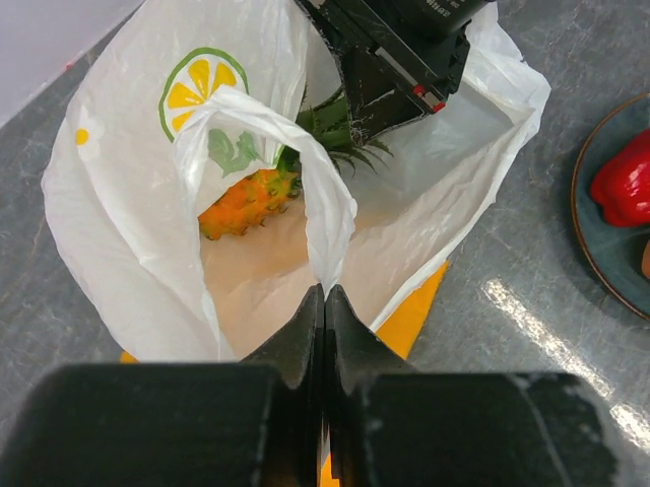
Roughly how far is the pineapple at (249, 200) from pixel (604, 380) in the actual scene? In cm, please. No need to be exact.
about 32 cm
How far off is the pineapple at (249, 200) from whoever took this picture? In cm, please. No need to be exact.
about 31 cm
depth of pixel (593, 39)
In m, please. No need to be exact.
about 0.37 m
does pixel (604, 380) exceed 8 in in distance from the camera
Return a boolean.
true
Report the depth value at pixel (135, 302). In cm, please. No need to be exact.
about 25 cm
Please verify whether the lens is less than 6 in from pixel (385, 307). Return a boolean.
false
